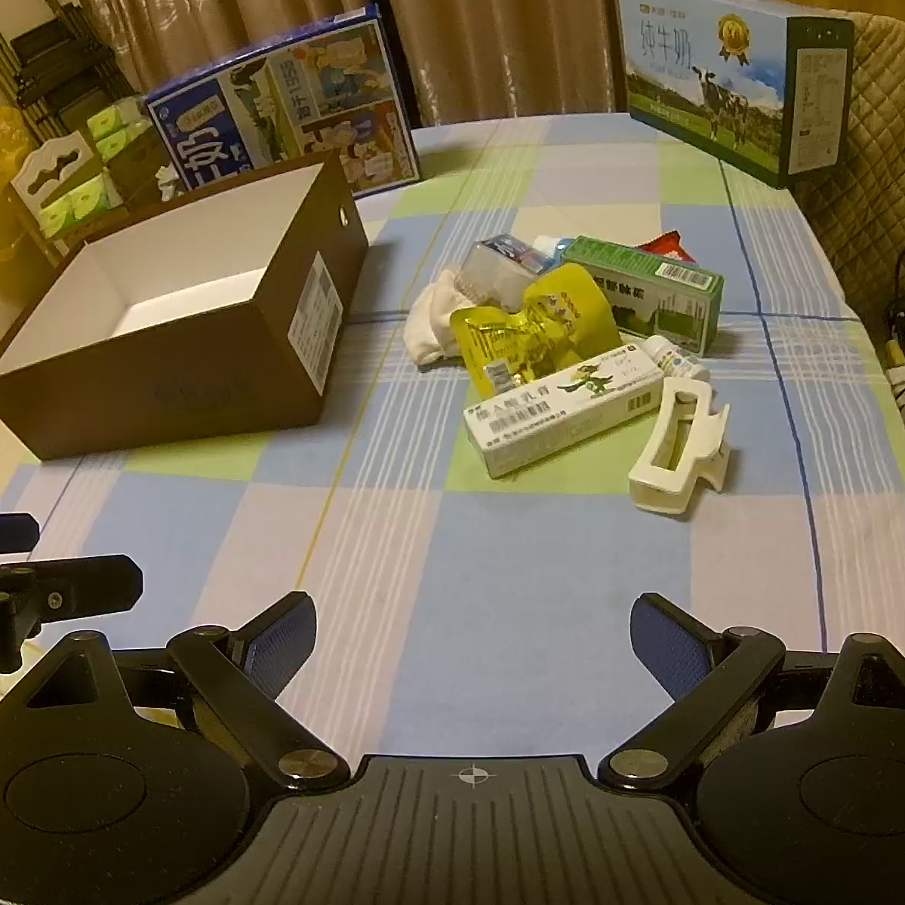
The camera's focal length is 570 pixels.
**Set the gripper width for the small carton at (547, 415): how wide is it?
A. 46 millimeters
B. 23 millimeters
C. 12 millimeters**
A

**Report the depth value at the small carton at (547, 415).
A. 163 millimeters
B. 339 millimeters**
B

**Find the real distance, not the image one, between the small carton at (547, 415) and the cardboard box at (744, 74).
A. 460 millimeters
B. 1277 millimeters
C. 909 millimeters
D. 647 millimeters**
A

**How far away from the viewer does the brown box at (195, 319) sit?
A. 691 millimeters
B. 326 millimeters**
B

